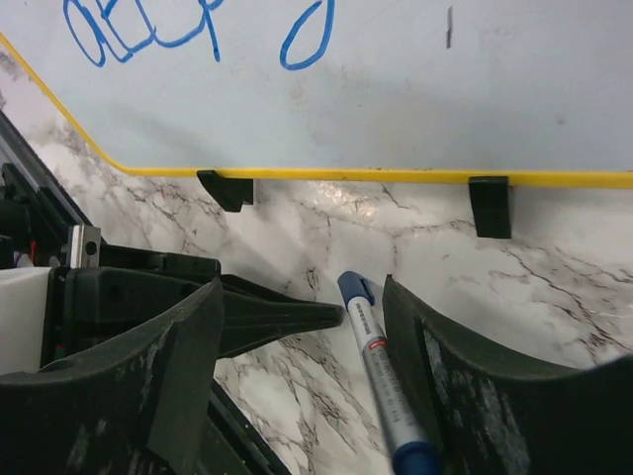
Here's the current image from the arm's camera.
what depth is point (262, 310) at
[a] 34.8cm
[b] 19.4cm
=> b
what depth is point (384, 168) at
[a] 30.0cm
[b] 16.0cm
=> b
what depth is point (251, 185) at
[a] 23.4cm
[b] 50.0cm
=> a
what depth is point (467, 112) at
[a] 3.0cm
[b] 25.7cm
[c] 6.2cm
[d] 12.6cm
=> d
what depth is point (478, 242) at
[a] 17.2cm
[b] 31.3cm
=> a
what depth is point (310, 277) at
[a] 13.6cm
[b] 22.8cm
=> b
